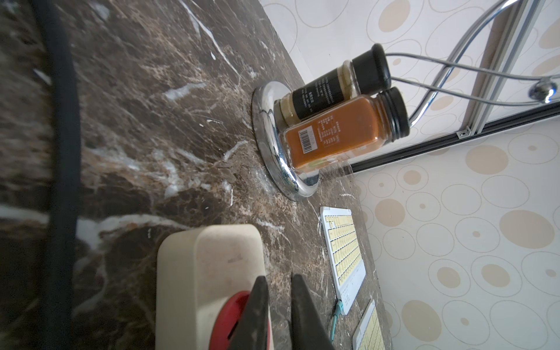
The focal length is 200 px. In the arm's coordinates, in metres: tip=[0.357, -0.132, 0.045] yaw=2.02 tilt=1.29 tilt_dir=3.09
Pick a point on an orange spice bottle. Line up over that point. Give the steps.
Orange spice bottle: at (351, 130)
Spot straight below the gripper: (213, 288)
Error right in the image ≈ 0.051 m
Error up in the image ≈ 0.112 m
Image right, in the arm's axes = (cos(yaw), sin(yaw)) = (cos(2.02), sin(2.02)) = (-0.434, 0.901)
Image up, in the arm's axes = (-sin(yaw), cos(yaw)) = (-0.901, -0.434)
Move = error right · image right + error up · image up = 0.051 · (-0.434, 0.901) + 0.112 · (-0.901, -0.434) = (-0.123, -0.003) m
New position = tip + move = (0.357, -0.132) + (-0.123, -0.003) = (0.234, -0.135) m
Length of the move = √((-0.123)² + (-0.003)²) = 0.123 m
Already lined up (within 0.02 m)? 0.123 ≥ 0.02, so no
